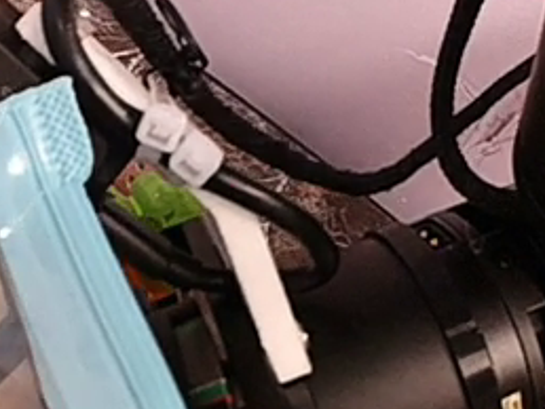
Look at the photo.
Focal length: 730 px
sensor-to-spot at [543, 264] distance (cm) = 13
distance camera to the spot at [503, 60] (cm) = 59
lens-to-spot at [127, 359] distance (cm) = 8
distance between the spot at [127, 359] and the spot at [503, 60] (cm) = 57
